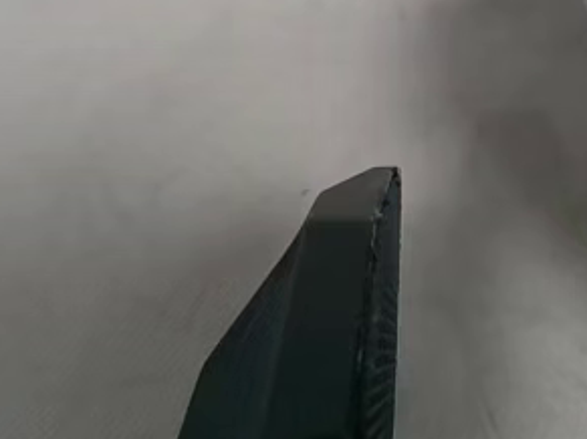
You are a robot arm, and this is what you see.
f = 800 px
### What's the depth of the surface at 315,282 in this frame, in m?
~0.076 m

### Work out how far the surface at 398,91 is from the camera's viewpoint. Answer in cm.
~15.5 cm

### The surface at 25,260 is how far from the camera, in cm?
~13.5 cm

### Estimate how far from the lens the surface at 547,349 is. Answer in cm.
~13.3 cm

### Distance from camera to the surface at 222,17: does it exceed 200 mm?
no

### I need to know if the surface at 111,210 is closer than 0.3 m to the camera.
yes

